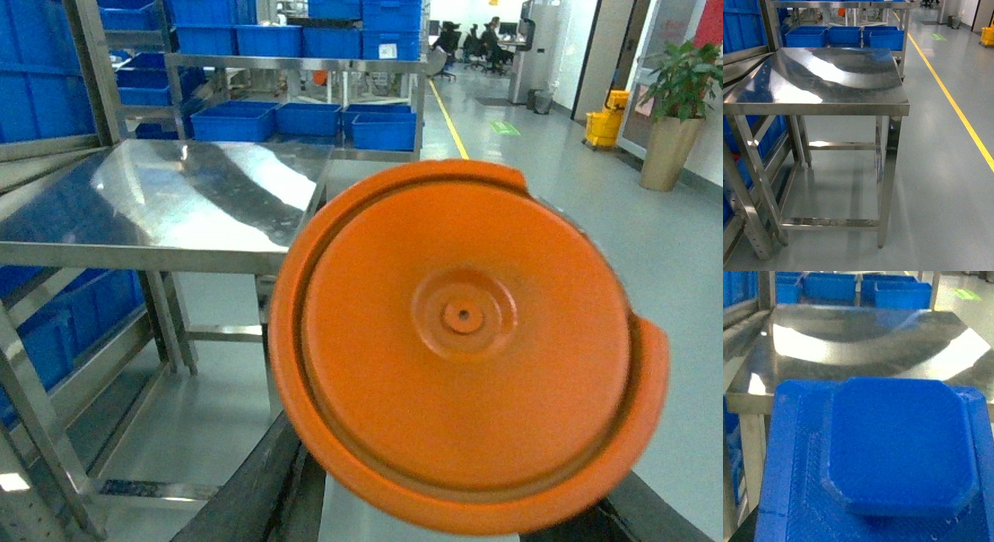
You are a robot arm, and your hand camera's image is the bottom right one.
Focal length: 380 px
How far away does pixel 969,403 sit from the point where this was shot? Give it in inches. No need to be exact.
3 in.
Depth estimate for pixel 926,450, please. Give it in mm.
Maybe 64 mm.
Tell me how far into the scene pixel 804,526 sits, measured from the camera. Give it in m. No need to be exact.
Roughly 0.06 m from the viewpoint.
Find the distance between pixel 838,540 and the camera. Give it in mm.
Maybe 61 mm.
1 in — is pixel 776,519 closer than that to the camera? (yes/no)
no
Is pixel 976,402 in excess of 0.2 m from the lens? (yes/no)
no
